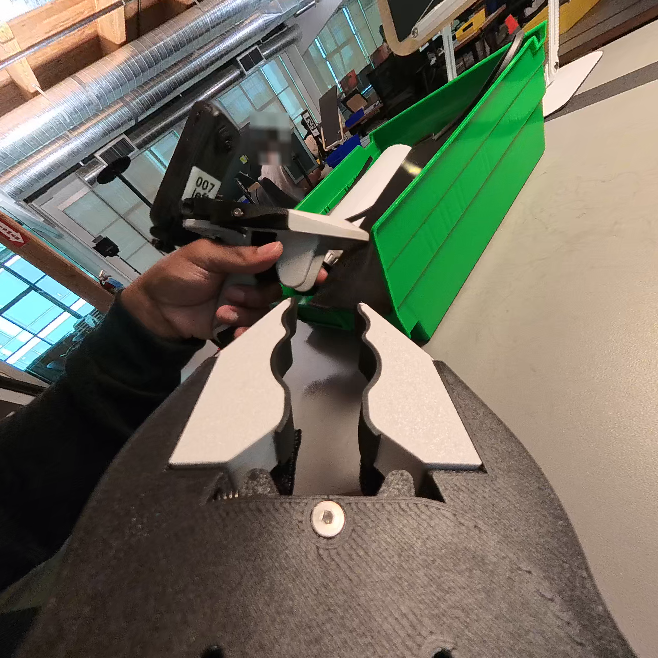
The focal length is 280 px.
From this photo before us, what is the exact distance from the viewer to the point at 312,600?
0.04m

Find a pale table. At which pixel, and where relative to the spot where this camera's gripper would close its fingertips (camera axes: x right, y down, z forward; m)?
(551,391), offset (0.115, 0.046, -0.014)

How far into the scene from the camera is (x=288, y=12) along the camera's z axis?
4.98m

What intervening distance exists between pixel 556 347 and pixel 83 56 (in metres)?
6.13

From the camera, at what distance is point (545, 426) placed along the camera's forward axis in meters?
0.13

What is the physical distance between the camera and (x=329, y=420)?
8.41 inches

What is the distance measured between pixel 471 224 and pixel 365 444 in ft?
0.67

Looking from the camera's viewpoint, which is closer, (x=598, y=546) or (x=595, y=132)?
(x=598, y=546)

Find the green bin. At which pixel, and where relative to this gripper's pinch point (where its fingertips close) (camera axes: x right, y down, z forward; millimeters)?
[463, 231], offset (104, -59, 57)

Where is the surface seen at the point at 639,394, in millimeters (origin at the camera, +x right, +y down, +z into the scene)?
(134, 28, 119)

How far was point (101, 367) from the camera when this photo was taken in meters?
0.24

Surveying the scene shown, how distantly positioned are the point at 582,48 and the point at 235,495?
5.939ft

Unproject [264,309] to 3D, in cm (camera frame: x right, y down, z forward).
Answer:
(-5.8, -1.8, 24.5)

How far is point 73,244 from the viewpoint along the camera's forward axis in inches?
195.15

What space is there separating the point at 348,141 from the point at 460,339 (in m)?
2.78

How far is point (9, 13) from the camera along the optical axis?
1765 millimetres

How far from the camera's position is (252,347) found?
0.10m

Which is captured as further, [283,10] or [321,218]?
[283,10]

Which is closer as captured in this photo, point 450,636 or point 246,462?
point 450,636

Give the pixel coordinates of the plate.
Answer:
(384,170)
